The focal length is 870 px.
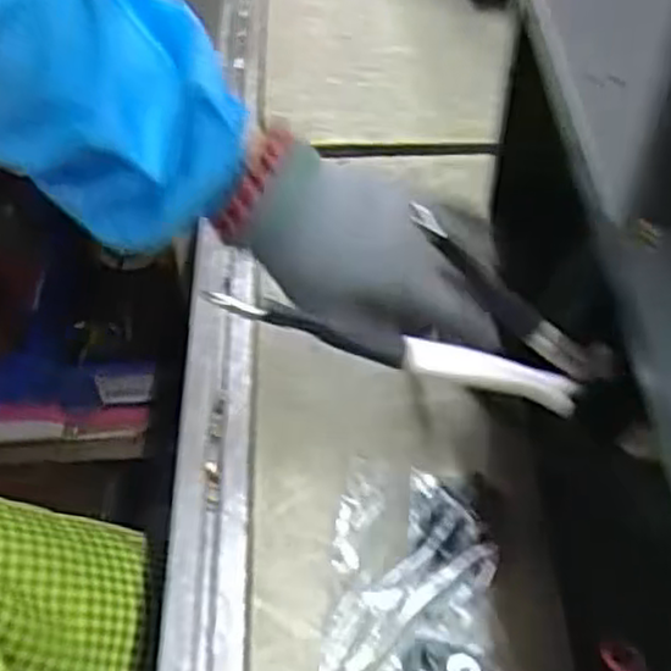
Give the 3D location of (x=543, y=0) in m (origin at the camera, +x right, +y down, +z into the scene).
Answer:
(0.109, -0.175, 0.451)

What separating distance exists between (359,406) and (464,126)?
0.957ft

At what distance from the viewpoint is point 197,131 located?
0.40 m

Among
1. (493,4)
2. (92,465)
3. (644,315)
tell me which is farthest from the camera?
(92,465)

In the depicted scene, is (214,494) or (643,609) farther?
(214,494)

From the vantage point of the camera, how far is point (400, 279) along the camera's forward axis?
438 millimetres

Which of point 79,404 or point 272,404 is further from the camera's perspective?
point 79,404

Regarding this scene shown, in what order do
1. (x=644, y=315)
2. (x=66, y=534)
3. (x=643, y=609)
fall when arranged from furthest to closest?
(x=66, y=534)
(x=643, y=609)
(x=644, y=315)

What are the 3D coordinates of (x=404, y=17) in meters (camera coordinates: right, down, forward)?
(0.069, -0.312, 0.857)

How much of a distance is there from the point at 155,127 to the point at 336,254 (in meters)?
0.10

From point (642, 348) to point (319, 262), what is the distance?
0.581 ft

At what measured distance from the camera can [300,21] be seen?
34.71 inches

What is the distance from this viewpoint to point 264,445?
515mm

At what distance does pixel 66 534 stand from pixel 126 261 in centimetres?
59.5

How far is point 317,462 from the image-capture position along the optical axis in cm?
49.9

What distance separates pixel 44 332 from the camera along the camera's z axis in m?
1.08

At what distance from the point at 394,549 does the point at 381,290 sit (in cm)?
13.4

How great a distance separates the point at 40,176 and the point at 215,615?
229mm

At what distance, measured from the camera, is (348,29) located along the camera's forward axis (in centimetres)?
85.2

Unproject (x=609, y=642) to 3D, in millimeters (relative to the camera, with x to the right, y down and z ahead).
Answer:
(129, 144, 398)

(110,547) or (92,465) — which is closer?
(110,547)

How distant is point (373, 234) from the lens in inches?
16.86

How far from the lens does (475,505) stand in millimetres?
461
